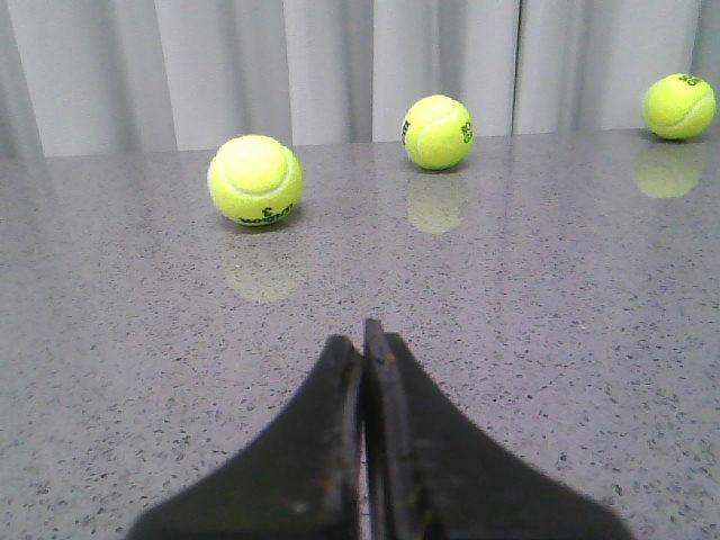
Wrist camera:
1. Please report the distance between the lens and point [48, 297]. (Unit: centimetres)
about 32.9 centimetres
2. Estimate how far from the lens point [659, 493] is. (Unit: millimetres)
about 182 millimetres
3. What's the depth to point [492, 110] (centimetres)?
about 63.2 centimetres
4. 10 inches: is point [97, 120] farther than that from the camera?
yep
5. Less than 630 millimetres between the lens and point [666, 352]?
yep
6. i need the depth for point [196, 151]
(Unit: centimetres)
about 64.3 centimetres
